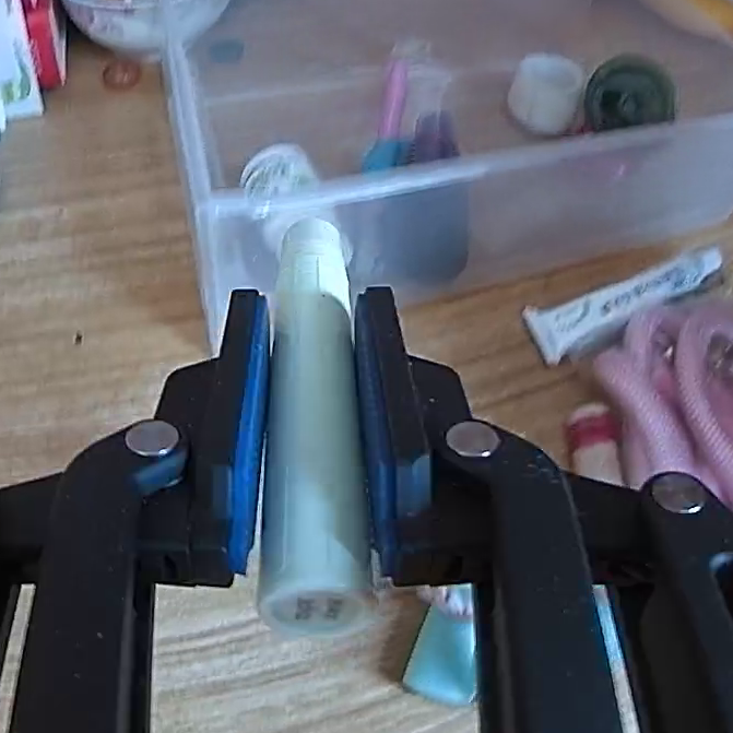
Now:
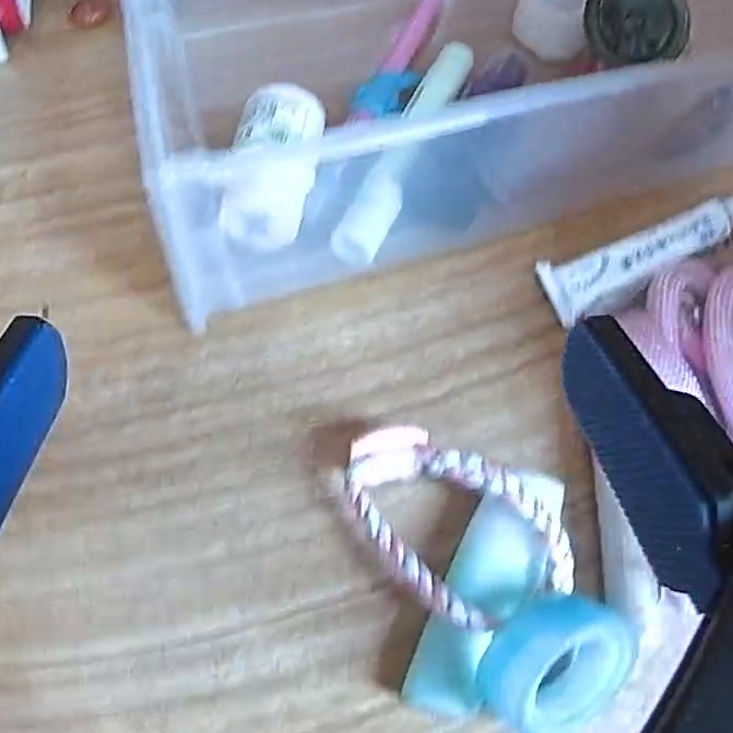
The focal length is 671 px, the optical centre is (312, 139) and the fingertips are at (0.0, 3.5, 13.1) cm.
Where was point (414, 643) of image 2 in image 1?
[415, 635]
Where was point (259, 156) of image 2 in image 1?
[290, 196]
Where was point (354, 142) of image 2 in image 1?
[365, 189]
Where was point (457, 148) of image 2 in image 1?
[453, 198]
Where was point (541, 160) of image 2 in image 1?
[529, 214]
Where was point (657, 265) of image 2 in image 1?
[633, 310]
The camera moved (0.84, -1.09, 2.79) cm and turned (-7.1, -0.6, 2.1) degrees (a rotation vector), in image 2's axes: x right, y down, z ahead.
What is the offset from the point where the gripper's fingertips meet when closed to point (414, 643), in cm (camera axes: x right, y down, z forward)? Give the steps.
In image 1: (415, 635)
Lens distortion: noticeable, but triangulation still works here
Without the rotation = (415, 635) rotated by (7.1, 0.6, -2.1) degrees = (429, 514)
Disparity in y = 514 − 643 = -129 px
Pixels from centre = 514 − 139 = 375 px
Depth = (focal length × move down − pixels from centre × move ahead) / disparity = (671 × (-1.09) − 375 × 2.79) / (-129) = (-731.39 − 1046.25) / (-129) = -1777.64 / (-129) = 13.8 cm
Right of the camera ≈ 2.7 cm
Down from the camera ≈ 13.2 cm
Offset = (right, down, depth) − fingertips = (2.7, 13.2, 13.8) − (0.0, 3.5, 13.1) = (2.7, 9.7, 0.7) cm
Between the fingers? no
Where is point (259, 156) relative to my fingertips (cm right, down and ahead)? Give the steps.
In image 1: (290, 196)
Lens distortion: small
Without the rotation = (290, 196) rotated by (7.1, 0.6, -2.1) degrees = (298, 113)
Disparity in y = 113 − 156 = -43 px
Pixels from centre = 113 − 139 = -26 px
Depth = (focal length × move down − pixels from centre × move ahead) / disparity = (671 × (-1.09) − (-26) × 2.79) / (-43) = (-731.39 − (-72.54)) / (-43) = -658.85 / (-43) = 15.3 cm
Right of the camera = (x − centre x) × depth / focal length = (259 − 312) × 15.3 / 671 = -1.2 cm
Down from the camera = (y − centre y) × depth / focal length = (156 − 139) × 15.3 / 671 = 0.4 cm
Offset = (right, down, depth) − fingertips = (-1.2, 0.4, 15.3) − (0.0, 3.5, 13.1) = (-1.2, -3.1, 2.2) cm
Between the fingers? no
